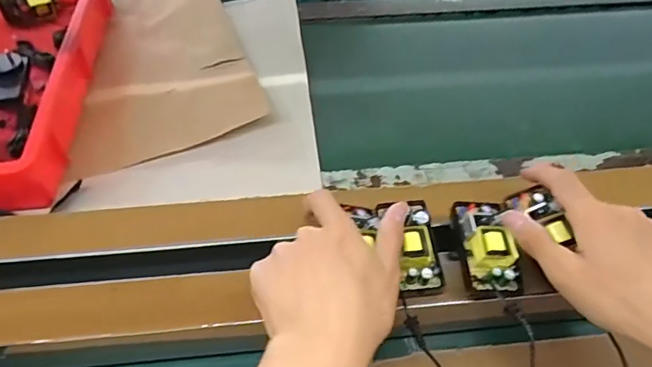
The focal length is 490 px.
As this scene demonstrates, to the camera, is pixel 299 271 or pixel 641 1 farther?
pixel 641 1

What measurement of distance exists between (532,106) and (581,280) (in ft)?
1.184

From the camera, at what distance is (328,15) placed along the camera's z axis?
761mm

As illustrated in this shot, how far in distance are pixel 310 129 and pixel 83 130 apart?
0.272m

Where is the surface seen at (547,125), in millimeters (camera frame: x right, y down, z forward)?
(283, -75, 621)

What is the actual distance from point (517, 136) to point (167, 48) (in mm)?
494

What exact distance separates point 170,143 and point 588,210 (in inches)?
17.49

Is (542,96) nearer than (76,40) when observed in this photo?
No

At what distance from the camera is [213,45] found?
692 millimetres

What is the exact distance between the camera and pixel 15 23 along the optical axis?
697 millimetres

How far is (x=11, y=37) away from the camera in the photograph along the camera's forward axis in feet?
2.312

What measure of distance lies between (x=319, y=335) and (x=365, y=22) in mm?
586

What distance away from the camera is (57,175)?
0.524 meters

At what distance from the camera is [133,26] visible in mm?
713

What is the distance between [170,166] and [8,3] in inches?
14.96

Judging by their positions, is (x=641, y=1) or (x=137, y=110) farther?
(x=641, y=1)

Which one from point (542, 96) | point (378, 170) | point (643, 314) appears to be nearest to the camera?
point (643, 314)

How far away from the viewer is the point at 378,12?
0.767 m

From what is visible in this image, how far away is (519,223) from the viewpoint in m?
0.387

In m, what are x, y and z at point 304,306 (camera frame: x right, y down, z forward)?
(-0.013, 0.077, 0.305)

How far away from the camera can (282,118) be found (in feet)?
1.963

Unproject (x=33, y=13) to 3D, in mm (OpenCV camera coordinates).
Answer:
(-421, -244, 700)

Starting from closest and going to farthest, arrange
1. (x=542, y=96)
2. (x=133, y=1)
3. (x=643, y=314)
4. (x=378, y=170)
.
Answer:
(x=643, y=314)
(x=378, y=170)
(x=542, y=96)
(x=133, y=1)
